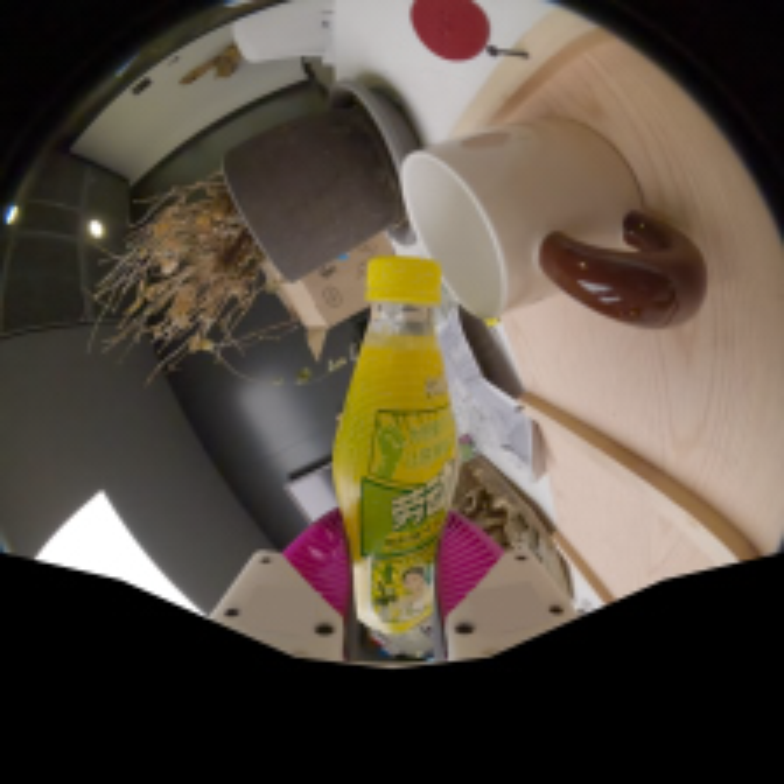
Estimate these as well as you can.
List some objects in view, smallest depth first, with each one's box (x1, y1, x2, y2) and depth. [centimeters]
white mug: [402, 119, 704, 329]; 8.0 cm
dark gray pot: [224, 105, 406, 280]; 25.5 cm
cardboard box: [266, 234, 396, 329]; 65.7 cm

